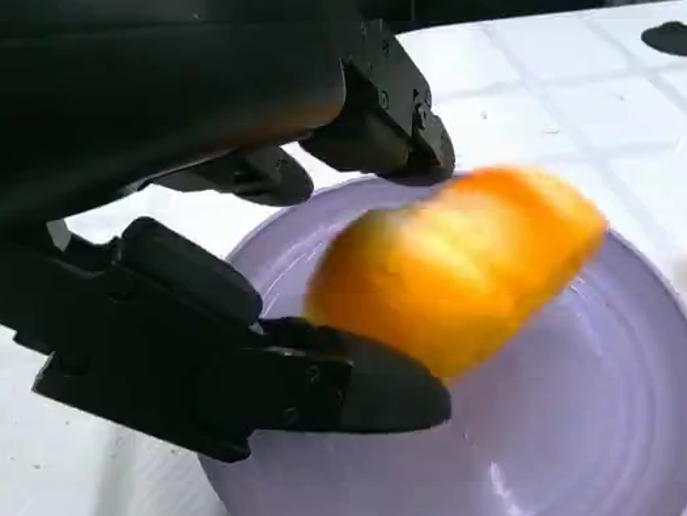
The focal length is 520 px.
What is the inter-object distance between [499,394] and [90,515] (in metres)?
0.159

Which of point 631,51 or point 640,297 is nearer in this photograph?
point 640,297

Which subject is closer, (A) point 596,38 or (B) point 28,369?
(B) point 28,369

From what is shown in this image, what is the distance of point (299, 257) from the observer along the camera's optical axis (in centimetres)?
25.3

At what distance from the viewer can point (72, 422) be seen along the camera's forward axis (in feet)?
0.693

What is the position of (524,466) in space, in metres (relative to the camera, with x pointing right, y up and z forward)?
(0.066, -0.076, 0.186)

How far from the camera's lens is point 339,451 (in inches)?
7.54

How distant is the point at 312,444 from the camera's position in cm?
19.3

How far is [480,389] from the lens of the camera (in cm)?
20.9

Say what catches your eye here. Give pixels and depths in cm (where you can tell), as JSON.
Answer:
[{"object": "bread", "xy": [458, 271]}, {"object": "plate", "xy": [582, 462], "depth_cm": 18.5}]

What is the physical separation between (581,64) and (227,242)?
0.313m

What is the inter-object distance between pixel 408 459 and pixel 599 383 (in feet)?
0.278

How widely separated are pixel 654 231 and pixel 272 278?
0.202 metres

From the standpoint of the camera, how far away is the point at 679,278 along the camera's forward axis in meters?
0.246

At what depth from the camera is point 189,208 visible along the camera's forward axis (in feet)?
0.988

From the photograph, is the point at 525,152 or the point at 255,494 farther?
the point at 525,152

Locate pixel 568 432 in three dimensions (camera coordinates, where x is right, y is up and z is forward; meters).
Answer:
(0.086, -0.067, 0.194)

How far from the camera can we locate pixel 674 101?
0.356 metres
